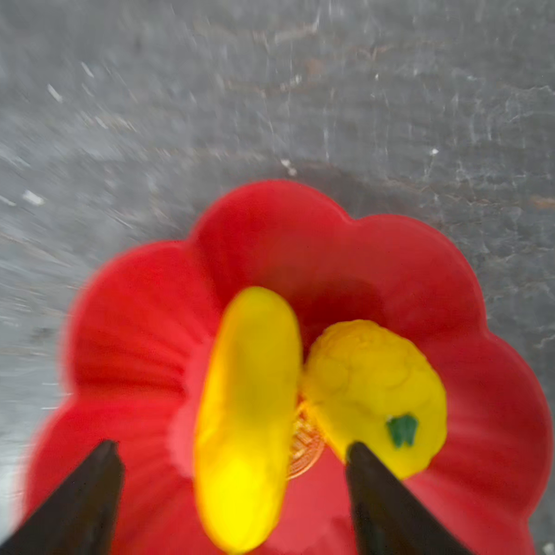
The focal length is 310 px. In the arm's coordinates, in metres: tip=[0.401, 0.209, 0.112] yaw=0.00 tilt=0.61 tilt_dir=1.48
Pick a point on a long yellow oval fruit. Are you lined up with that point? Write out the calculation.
Long yellow oval fruit: at (248, 408)
Where the gripper would land, going straight down: (228, 413)
Offset right in the image ≈ 0.008 m
Offset up in the image ≈ 0.002 m
Image right, in the arm's axes = (cos(yaw), sin(yaw)) = (cos(0.00), sin(0.00)) = (1.000, 0.000)
Image up, in the arm's axes = (-sin(yaw), cos(yaw)) = (0.000, 1.000)
Move = offset right × image right + offset up × image up = 0.008 × (1.000, 0.000) + 0.002 × (0.000, 1.000) = (0.008, 0.002) m
Target = tip + move = (0.401, 0.209) + (0.008, 0.002) = (0.409, 0.211) m
Length of the move = √(0.008² + 0.002²) = 0.008 m
Lined up (within 0.02 m)? 0.008 < 0.02, so yes
